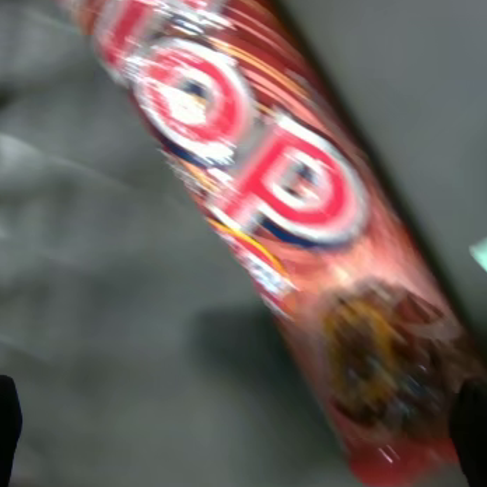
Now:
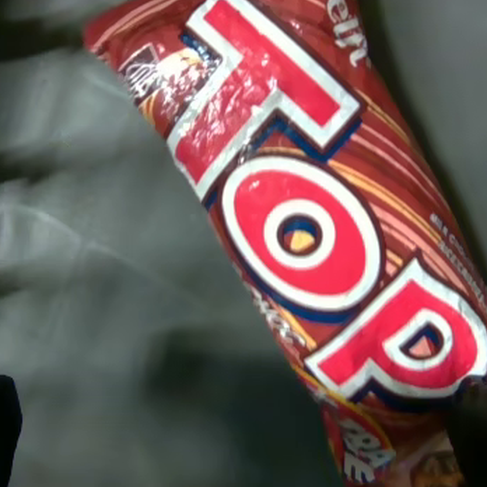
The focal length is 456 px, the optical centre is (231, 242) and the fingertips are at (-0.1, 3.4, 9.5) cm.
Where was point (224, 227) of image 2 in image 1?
[139, 106]
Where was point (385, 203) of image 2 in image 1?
[255, 67]
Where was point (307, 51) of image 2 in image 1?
out of view
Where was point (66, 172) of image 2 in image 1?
[22, 97]
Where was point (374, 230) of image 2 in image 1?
[249, 89]
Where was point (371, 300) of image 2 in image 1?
[253, 145]
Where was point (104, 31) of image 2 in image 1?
out of view
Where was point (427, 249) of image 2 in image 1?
[294, 103]
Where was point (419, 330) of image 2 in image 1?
[297, 172]
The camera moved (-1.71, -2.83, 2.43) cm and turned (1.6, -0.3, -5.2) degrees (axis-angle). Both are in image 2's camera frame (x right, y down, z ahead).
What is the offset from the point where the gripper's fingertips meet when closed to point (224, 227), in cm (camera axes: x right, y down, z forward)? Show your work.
Match in image 1: (139, 106)
Lens distortion: small
With the camera's turn undone = (139, 106) rotated by (-1.6, 0.3, 5.2) degrees = (154, 112)
Parallax in y = 112 - 227 = -115 px
Pixels from centre = 112 - 242 = -130 px
Depth = (focal length × move down - pixels from centre × move ahead) / parallax = (456 × (-2.83) - (-130) × 2.43) / (-115) = (-1290.48 - (-315.9)) / (-115) = -974.58 / (-115) = 8.5 cm
Right of the camera = (x - centre x) × depth / focal length = (224 - 231) × 8.5 / 456 = -0.1 cm
Down from the camera = (y - centre y) × depth / focal length = (227 - 242) × 8.5 / 456 = -0.3 cm
From the fingertips = (right, down, depth) - fingertips = (-0.1, -0.3, 8.5) - (-0.1, 3.4, 9.5) = (0.0, -3.7, -1.0) cm
Between the fingers? no
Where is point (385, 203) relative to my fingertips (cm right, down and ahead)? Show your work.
Match in image 1: (255, 67)
Lens distortion: small
With the camera's turn undone = (255, 67) rotated by (-1.6, 0.3, 5.2) degrees = (272, 84)
Parallax in y = 84 - 203 = -119 px
Pixels from centre = 84 - 242 = -158 px
Depth = (focal length × move down - pixels from centre × move ahead) / parallax = (456 × (-2.83) - (-158) × 2.43) / (-119) = (-1290.48 - (-383.94)) / (-119) = -906.54 / (-119) = 7.6 cm
Right of the camera = (x - centre x) × depth / focal length = (385 - 231) × 7.6 / 456 = 2.6 cm
Down from the camera = (y - centre y) × depth / focal length = (203 - 242) × 7.6 / 456 = -0.6 cm
From the fingertips = (right, down, depth) - fingertips = (2.6, -0.6, 7.6) - (-0.1, 3.4, 9.5) = (2.7, -4.0, -1.9) cm
Between the fingers? no
